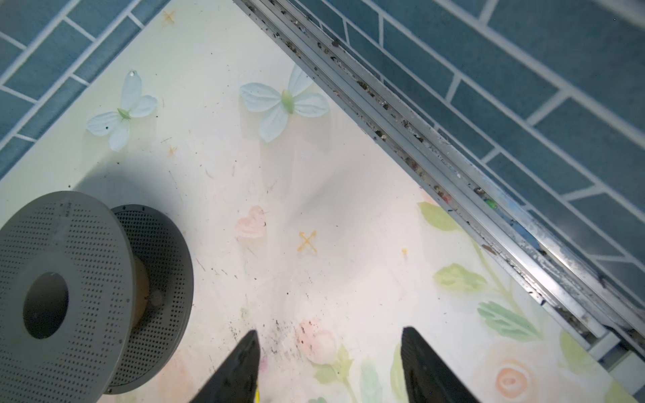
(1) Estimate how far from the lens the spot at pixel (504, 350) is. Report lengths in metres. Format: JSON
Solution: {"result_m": 0.189}
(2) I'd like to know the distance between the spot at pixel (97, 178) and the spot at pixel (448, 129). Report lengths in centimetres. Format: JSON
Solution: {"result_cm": 45.2}
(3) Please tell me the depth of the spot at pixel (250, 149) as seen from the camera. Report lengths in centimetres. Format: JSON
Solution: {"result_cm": 26.7}
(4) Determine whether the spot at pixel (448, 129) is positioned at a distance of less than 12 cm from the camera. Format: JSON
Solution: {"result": false}
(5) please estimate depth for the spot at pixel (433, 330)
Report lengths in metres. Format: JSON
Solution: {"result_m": 0.202}
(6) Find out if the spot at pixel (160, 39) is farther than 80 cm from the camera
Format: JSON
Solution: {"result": false}
